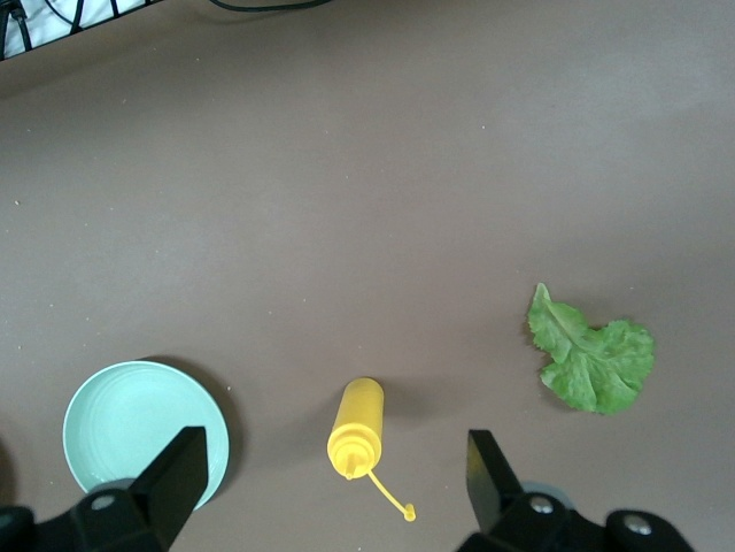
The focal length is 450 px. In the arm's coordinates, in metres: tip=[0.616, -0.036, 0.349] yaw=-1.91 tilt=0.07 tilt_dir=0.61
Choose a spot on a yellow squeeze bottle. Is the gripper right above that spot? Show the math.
Yellow squeeze bottle: at (357, 422)
Where the gripper would land: (376, 307)
Offset right in the image: about -0.012 m
Offset up in the image: about -0.085 m
Image right, in the arm's axes = (cos(yaw), sin(yaw)) = (cos(-1.91), sin(-1.91)) = (-0.333, -0.943)
Image up, in the arm's axes = (-sin(yaw), cos(yaw)) = (0.943, -0.333)
Move = offset right * image right + offset up * image up = -0.012 * (-0.333, -0.943) + (-0.085) * (0.943, -0.333) = (-0.076, 0.040) m
New position = tip + move = (0.616, -0.036) + (-0.076, 0.040) = (0.540, 0.004) m
Length of the move = sqrt((-0.076)^2 + 0.040^2) = 0.086 m
Lined up (within 0.02 m)? 0.086 >= 0.02, so no
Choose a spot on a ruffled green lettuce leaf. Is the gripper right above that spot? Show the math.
Ruffled green lettuce leaf: at (592, 357)
Where the gripper would land: (376, 307)
Offset right in the image: about 0.241 m
Offset up in the image: about -0.056 m
Image right, in the arm's axes = (cos(yaw), sin(yaw)) = (cos(-1.91), sin(-1.91)) = (-0.333, -0.943)
Image up, in the arm's axes = (-sin(yaw), cos(yaw)) = (0.943, -0.333)
Move = offset right * image right + offset up * image up = 0.241 * (-0.333, -0.943) + (-0.056) * (0.943, -0.333) = (-0.133, -0.209) m
New position = tip + move = (0.616, -0.036) + (-0.133, -0.209) = (0.483, -0.245) m
Length of the move = sqrt((-0.133)^2 + (-0.209)^2) = 0.248 m
Lined up (within 0.02 m)? 0.248 >= 0.02, so no
